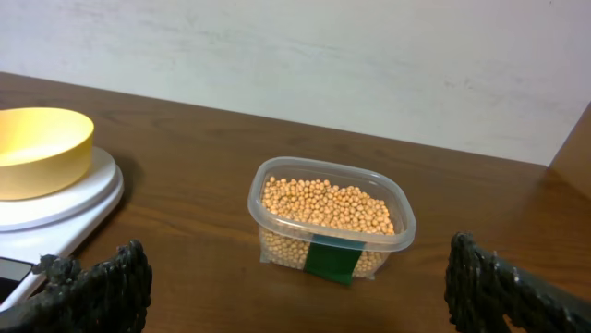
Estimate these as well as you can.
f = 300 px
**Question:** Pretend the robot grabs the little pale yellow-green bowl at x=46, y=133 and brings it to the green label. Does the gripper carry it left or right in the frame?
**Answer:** right

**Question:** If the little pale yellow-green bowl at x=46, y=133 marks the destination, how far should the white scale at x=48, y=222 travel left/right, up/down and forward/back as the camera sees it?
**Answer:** left 0.046 metres; up 0.087 metres; forward 0.054 metres

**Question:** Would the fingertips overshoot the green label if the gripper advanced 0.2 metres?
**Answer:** yes

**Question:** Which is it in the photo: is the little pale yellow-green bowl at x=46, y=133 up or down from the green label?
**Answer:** up

